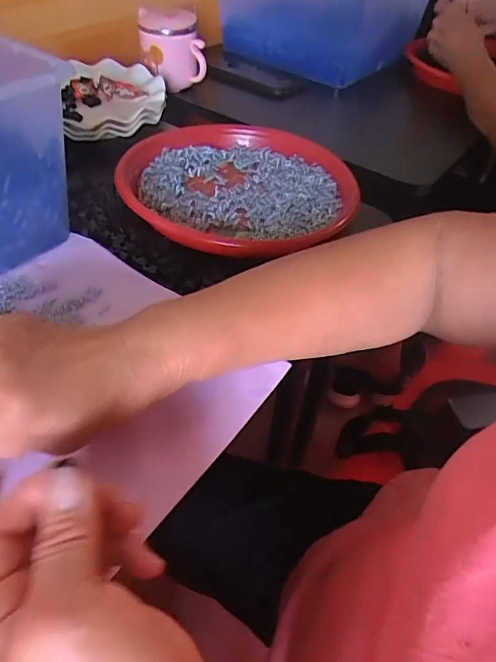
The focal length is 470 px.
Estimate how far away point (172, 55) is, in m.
0.629
